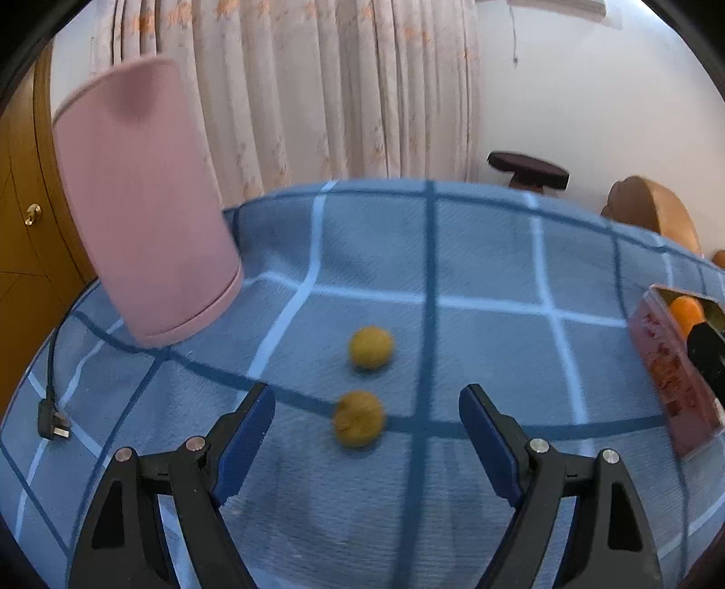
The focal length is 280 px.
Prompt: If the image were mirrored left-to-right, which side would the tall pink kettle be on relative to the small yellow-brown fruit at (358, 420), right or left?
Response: right

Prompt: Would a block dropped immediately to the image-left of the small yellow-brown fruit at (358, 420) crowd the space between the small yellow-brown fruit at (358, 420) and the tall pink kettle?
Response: yes

